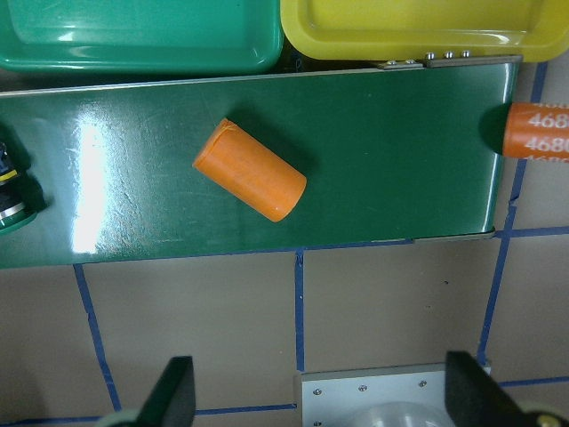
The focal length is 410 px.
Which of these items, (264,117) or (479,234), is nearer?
(264,117)

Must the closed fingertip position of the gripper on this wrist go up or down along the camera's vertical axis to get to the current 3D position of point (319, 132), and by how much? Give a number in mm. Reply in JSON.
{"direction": "up", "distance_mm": 124}

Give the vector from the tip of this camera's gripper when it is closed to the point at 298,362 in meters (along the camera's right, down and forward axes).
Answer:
(0.003, 0.133, 0.369)

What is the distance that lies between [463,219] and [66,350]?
1.553ft

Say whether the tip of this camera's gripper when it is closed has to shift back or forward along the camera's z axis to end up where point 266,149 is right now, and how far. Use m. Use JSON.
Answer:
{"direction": "forward", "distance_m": 0.166}

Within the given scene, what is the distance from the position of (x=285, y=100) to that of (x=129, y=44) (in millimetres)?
155

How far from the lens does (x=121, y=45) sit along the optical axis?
363 millimetres

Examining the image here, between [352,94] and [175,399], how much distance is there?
26.8 cm

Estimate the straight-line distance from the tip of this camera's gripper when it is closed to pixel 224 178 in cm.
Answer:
19.1

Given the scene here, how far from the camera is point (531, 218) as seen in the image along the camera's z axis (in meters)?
0.465

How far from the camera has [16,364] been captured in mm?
503

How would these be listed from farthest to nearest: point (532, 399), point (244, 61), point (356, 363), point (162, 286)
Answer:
point (532, 399)
point (356, 363)
point (162, 286)
point (244, 61)

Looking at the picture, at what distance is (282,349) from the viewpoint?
0.518m

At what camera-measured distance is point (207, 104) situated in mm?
324

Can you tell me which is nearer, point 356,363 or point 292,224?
point 292,224

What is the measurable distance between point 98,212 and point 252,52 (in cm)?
19.3

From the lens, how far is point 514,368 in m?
0.559

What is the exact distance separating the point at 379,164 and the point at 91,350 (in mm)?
406

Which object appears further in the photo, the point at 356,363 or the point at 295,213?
the point at 356,363

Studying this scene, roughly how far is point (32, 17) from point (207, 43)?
0.148 metres

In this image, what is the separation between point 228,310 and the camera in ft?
1.603

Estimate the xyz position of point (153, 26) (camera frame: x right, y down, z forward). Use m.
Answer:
(-0.116, -0.163, 0.359)

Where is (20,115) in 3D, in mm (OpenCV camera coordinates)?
(-204, -75, 316)

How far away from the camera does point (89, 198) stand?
34.8 cm

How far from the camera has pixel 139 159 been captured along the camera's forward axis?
33.8cm

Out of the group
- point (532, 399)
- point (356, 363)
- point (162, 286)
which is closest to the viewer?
point (162, 286)

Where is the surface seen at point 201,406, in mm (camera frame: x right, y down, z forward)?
(-113, 256, 550)
